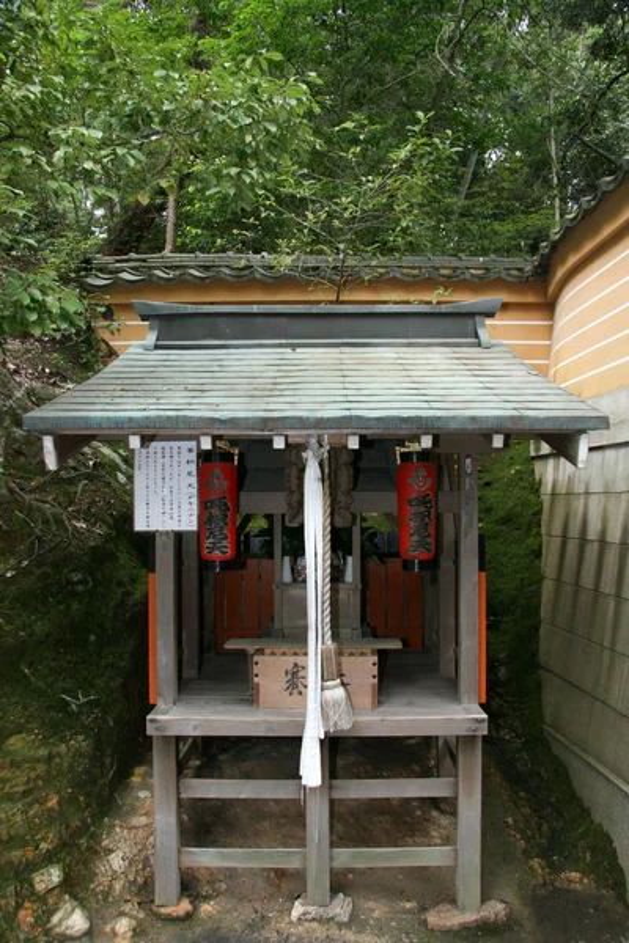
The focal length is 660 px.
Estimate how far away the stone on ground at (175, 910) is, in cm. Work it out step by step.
Edge pixels: (153, 912), (192, 903)
Physical size: about 29.8 cm
Size in pixels = sqrt((192 - 153)^2 + (912 - 903)^2) = 40 px
Depth = focal length * physical size / size in pixels = 660 * 29.8 / 40 = 491.7 cm
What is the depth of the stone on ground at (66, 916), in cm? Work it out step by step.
Edge pixels: (47, 925), (90, 925)
Physical size: about 29.5 cm
Size in pixels = 90 - 47 = 43 px
Depth = focal length * physical size / size in pixels = 660 * 29.5 / 43 = 452.8 cm
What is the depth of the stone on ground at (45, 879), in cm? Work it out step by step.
Edge pixels: (33, 886), (63, 871)
Physical size: about 23.5 cm
Size in pixels = sqrt((63 - 33)^2 + (886 - 871)^2) = 34 px
Depth = focal length * physical size / size in pixels = 660 * 23.5 / 34 = 456.2 cm
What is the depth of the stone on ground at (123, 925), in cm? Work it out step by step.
Edge pixels: (107, 928), (135, 928)
Physical size: about 20.2 cm
Size in pixels = 135 - 107 = 28 px
Depth = focal length * physical size / size in pixels = 660 * 20.2 / 28 = 476.1 cm
